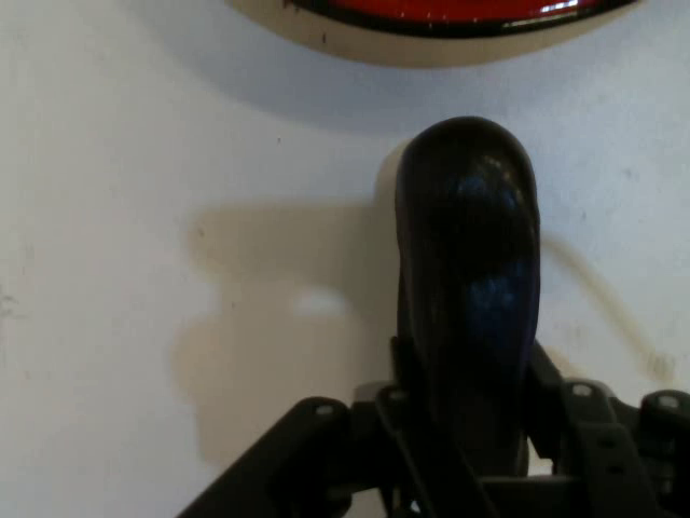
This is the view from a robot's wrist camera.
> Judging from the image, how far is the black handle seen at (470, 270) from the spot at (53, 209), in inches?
6.4
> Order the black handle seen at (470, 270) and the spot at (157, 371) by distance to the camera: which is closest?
black handle seen at (470, 270)
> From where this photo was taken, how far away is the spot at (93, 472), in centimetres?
24.6
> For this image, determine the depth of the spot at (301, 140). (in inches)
9.1
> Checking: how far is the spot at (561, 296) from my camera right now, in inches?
8.8
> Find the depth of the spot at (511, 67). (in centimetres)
22.1
